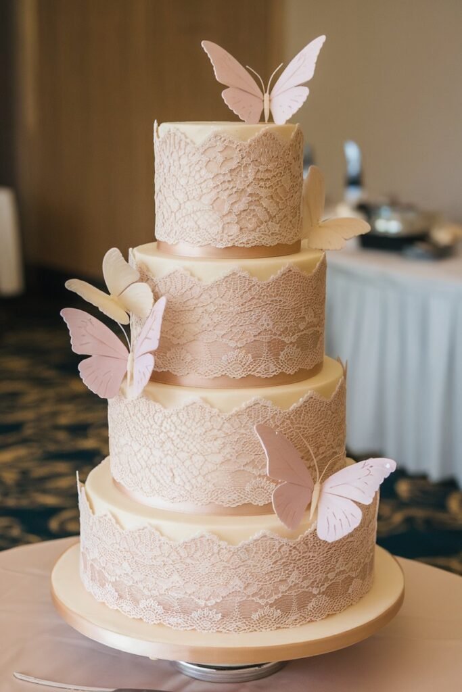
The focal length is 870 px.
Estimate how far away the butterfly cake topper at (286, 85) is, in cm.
130.7
